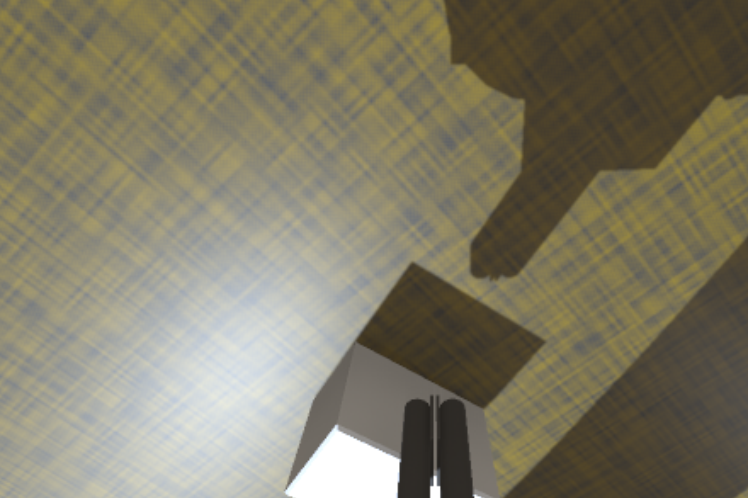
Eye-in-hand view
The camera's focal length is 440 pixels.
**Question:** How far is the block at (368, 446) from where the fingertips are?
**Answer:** 0.8 inches

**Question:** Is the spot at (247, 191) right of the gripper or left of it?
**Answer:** Left

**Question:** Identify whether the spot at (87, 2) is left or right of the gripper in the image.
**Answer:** Left

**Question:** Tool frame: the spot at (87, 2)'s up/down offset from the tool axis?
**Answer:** Up by 4.2 inches

